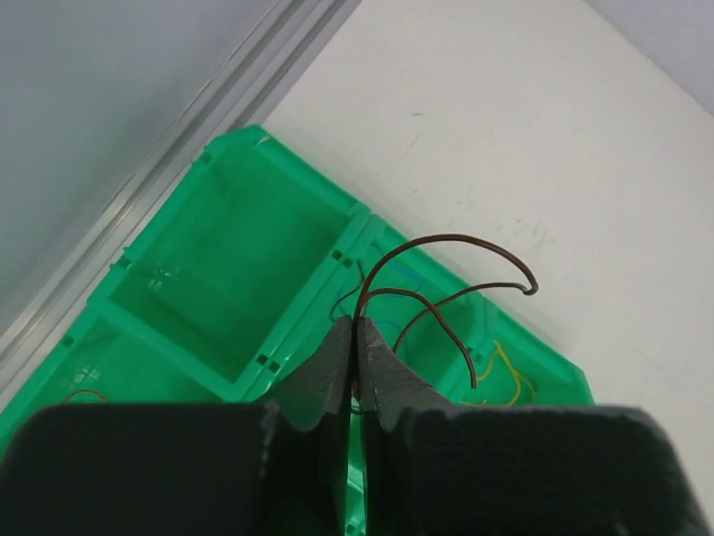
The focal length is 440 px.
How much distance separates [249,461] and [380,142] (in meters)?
0.396

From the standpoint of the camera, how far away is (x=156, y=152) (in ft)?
1.309

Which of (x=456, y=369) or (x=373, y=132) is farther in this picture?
(x=373, y=132)

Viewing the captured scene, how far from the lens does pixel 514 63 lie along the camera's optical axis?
42.7 cm

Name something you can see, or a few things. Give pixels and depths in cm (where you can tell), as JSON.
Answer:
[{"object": "green bin", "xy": [222, 268], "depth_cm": 37.3}, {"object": "thin dark brown cable", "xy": [449, 237]}]

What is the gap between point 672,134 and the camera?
45.3 cm

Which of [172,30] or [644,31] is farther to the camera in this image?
[644,31]

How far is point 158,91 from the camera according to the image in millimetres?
349

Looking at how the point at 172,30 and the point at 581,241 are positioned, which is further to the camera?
the point at 581,241

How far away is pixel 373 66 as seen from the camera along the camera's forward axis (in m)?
0.404

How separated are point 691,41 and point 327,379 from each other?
0.523 m

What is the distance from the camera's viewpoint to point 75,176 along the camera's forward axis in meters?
0.327

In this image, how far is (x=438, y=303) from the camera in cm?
37.7

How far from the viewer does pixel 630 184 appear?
0.442m

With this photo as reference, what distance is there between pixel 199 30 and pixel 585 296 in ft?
1.372

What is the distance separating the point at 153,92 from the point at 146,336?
19.5 cm

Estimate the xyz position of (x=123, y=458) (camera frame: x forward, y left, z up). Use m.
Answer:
(0.031, 0.017, -0.013)

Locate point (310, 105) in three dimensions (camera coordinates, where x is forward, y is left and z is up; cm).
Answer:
(39.3, 4.4, 15.3)
